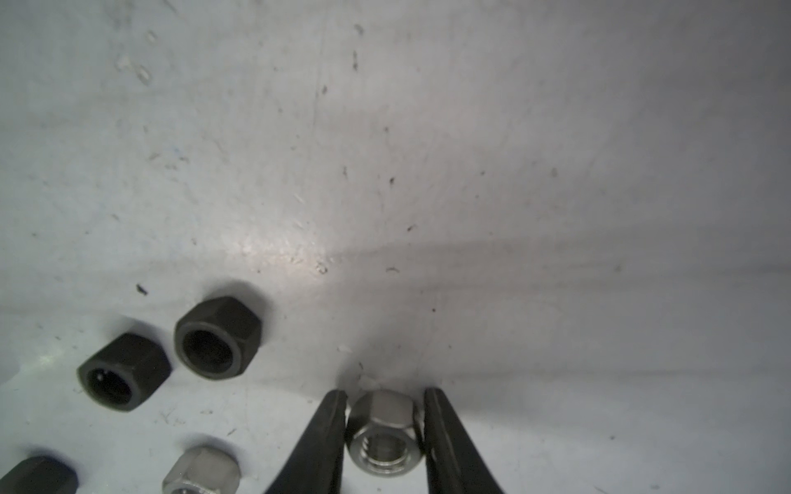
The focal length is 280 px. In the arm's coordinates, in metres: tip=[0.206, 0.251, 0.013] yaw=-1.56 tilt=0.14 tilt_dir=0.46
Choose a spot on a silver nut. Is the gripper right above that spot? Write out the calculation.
Silver nut: pixel (384, 436)
Going straight down, the gripper lands at: (386, 405)
Error right in the picture ≈ 0.000 m
Error up in the picture ≈ -0.004 m
Picture right, in the arm's axes = (cos(yaw), sin(yaw)) = (cos(-1.56), sin(-1.56)) = (0.011, -1.000)
Picture up, in the arm's axes = (-sin(yaw), cos(yaw)) = (1.000, 0.011)
Move = error right × picture right + error up × picture up = 0.000 × (0.011, -1.000) + (-0.004) × (1.000, 0.011) = (-0.004, 0.000) m
New position = tip + move = (0.206, 0.251) + (-0.004, 0.000) = (0.202, 0.251) m
Length of the move = √((-0.004)² + 0.000²) = 0.004 m
Lined up (within 0.02 m)? 0.004 < 0.02, so yes
